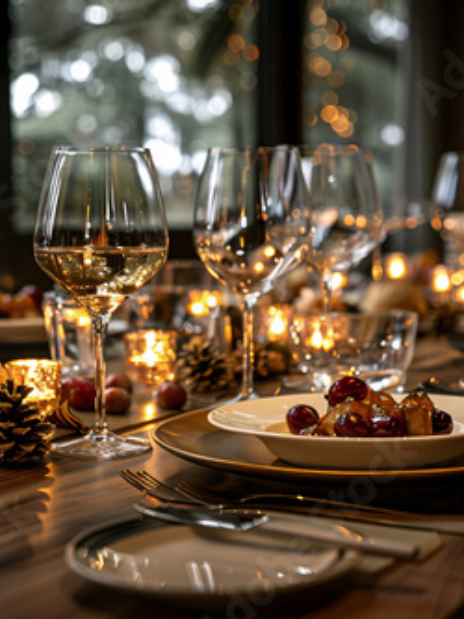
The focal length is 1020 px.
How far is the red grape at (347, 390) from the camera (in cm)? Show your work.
Edge pixels: (326, 396), (369, 388)
Physical span across the view ≈ 3.9 cm
Span in the image = √((369 - 326)² + (396 - 388)²) = 44 px
Depth = focal length · physical span / span in the image = 1020 · 3.9 / 44 = 90.4 cm
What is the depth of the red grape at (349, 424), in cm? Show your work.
Edge pixels: (333, 426), (369, 426)
Physical span across the view ≈ 2.9 cm
Span in the image = 369 - 333 = 36 px
Depth = focal length · physical span / span in the image = 1020 · 2.9 / 36 = 82.2 cm
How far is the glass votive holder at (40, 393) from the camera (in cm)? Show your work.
Edge pixels: (42, 359), (42, 417)
Physical span across the view ≈ 6.1 cm
Span in the image = 417 - 359 = 58 px
Depth = focal length · physical span / span in the image = 1020 · 6.1 / 58 = 107.3 cm
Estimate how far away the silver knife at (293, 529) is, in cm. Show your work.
Edge pixels: (135, 504), (419, 548)
Physical span across the view ≈ 18.5 cm
Span in the image = √((419 - 135)² + (548 - 504)²) = 287 px
Depth = focal length · physical span / span in the image = 1020 · 18.5 / 287 = 65.7 cm
